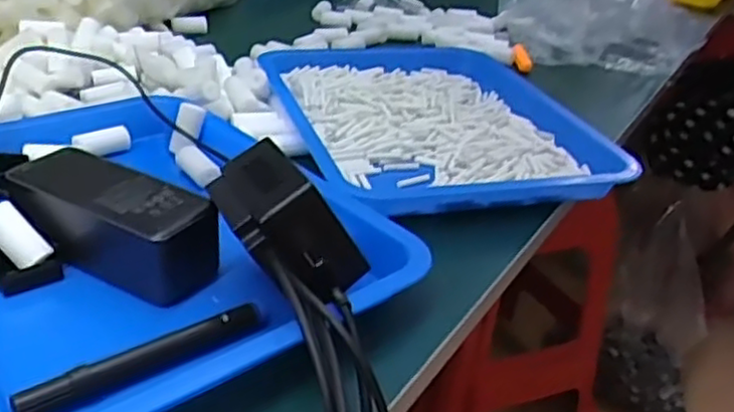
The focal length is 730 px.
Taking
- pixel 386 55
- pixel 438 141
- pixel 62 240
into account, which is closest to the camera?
pixel 62 240

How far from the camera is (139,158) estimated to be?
0.580m

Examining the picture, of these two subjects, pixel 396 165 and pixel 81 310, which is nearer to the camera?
pixel 81 310

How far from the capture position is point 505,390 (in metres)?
1.693

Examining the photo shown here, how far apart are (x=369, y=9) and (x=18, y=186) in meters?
0.648

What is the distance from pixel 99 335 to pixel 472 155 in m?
0.337

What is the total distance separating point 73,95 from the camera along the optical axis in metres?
0.653

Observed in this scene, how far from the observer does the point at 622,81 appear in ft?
2.900

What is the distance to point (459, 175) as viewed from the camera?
22.99 inches

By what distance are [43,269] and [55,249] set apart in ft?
0.052

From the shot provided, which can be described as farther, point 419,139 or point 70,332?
point 419,139

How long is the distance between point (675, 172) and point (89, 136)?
4.055 ft

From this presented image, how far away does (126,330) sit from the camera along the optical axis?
40.6cm

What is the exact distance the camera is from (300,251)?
0.387 metres

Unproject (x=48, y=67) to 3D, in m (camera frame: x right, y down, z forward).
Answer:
(-0.290, -0.126, 0.664)

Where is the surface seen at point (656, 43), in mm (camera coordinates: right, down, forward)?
(386, -217, 973)

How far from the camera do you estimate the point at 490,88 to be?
2.487ft

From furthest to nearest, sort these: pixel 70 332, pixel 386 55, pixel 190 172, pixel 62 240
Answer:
1. pixel 386 55
2. pixel 190 172
3. pixel 62 240
4. pixel 70 332

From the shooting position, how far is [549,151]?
628 millimetres

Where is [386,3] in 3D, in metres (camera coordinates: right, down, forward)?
(0.028, -0.286, 1.029)

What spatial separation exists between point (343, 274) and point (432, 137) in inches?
10.59

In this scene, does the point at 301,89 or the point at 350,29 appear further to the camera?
the point at 350,29

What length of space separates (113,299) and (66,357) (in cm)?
5.2
